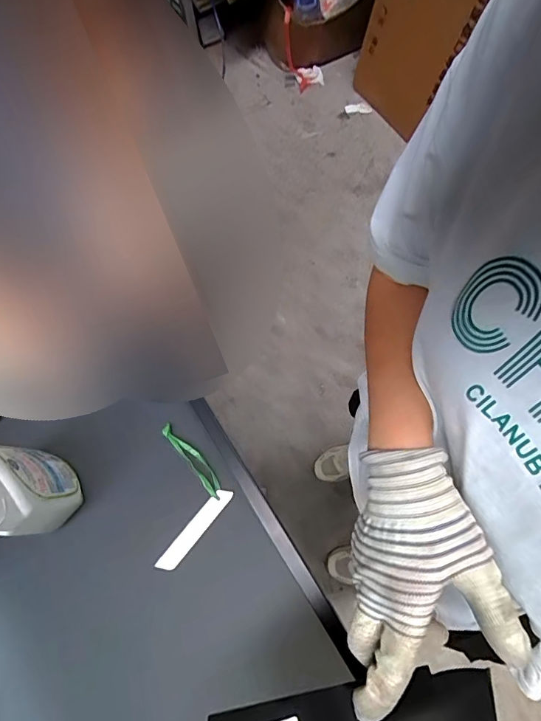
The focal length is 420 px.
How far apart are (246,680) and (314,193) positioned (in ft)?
5.082

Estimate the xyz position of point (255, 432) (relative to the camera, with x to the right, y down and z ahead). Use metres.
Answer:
(-0.047, 0.231, 1.342)

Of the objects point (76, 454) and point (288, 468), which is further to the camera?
point (288, 468)

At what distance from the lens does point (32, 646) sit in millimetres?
452

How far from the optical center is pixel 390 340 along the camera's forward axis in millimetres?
345

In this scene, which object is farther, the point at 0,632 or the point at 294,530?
the point at 294,530

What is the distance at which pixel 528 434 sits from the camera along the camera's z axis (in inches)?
9.15

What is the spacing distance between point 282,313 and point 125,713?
117.1cm

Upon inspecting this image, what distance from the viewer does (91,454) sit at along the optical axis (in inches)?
19.53

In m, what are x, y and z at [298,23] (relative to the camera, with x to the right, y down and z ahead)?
(0.108, -1.298, 1.615)

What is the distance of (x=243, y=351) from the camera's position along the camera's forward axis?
1420 millimetres

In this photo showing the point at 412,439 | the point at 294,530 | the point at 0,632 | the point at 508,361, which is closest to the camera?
the point at 508,361

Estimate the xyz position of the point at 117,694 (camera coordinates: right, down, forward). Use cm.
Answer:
(-16.9, 37.0, 46.5)

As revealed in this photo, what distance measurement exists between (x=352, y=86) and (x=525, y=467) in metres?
2.053

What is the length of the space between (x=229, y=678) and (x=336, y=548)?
832 millimetres

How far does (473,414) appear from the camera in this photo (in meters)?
0.258

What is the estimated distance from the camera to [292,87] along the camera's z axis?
1.817 metres

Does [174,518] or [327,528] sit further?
[327,528]

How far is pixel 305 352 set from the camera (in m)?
1.458

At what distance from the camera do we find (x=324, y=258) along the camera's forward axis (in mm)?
1558

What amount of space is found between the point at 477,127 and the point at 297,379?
3.952ft

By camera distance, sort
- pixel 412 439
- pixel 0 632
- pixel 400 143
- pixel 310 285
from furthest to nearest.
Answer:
1. pixel 400 143
2. pixel 310 285
3. pixel 0 632
4. pixel 412 439

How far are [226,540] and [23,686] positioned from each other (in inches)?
9.82
